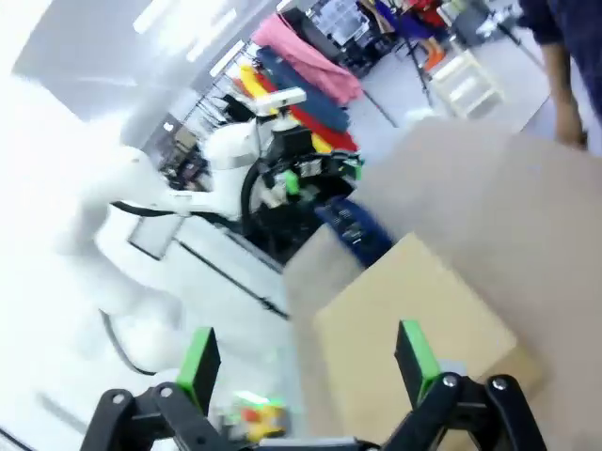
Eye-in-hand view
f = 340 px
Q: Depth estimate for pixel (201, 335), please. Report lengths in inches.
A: 5.2 inches
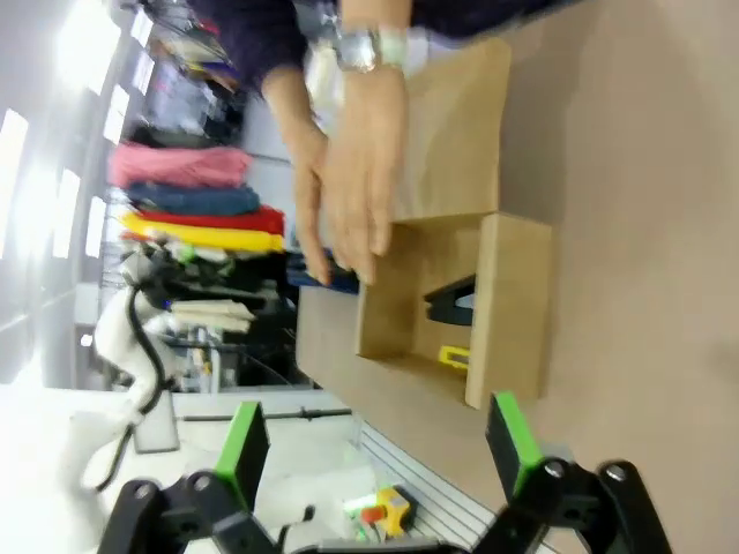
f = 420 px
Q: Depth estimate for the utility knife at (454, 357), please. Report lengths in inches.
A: 20.3 inches
